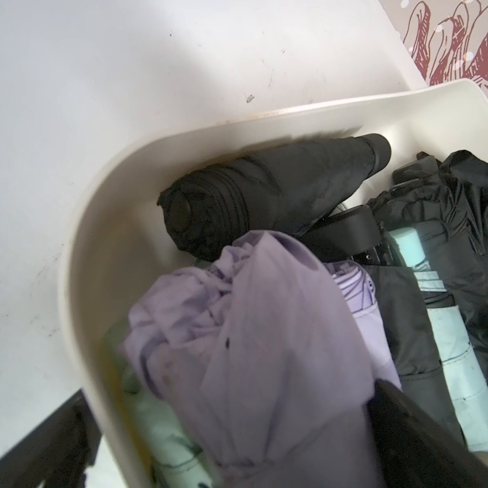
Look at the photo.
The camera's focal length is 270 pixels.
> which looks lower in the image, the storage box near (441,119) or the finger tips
In the image, the finger tips appear lower than the storage box near (441,119).
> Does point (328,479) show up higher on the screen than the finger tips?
No.
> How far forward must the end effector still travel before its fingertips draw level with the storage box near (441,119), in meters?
0.228 meters more.
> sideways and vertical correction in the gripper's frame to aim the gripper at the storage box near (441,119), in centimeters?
Move the gripper 20.2 centimeters right and 6.4 centimeters up.
